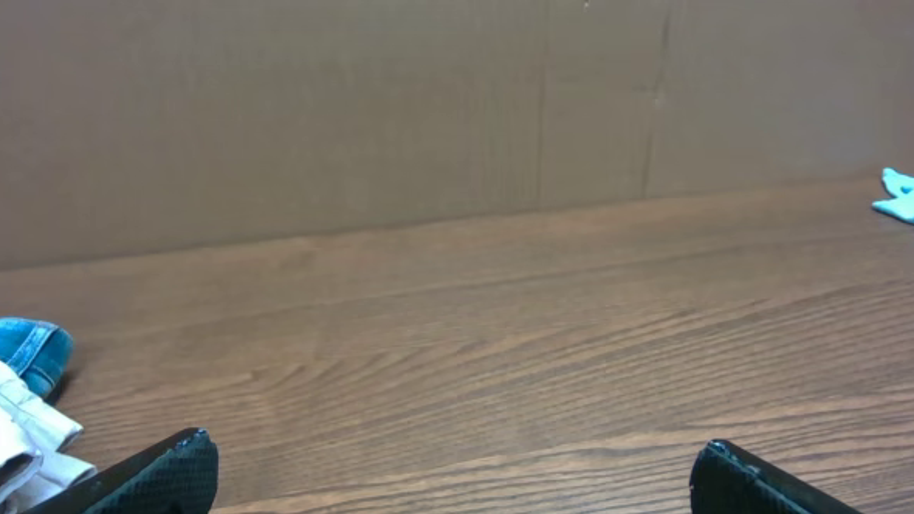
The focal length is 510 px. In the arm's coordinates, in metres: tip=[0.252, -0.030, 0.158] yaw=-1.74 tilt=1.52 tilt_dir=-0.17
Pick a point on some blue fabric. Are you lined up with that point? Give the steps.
Blue fabric: at (28, 342)
Spot straight below the gripper: below the image
Offset right in the image ≈ -0.306 m
Offset up in the image ≈ 0.216 m
Image right, in the arm's axes = (cos(yaw), sin(yaw)) = (cos(-1.74), sin(-1.74)) = (-0.168, -0.986)
Image up, in the arm's axes = (-sin(yaw), cos(yaw)) = (0.986, -0.168)
Move = offset right × image right + offset up × image up = -0.306 × (-0.168, -0.986) + 0.216 × (0.986, -0.168) = (0.264, 0.265) m
Goal = tip + move = (0.252, -0.030) + (0.264, 0.265) = (0.516, 0.235) m
Distance to move = √(0.264² + 0.265²) = 0.374 m
Lined up (within 0.02 m)? 0.374 ≥ 0.02, so no
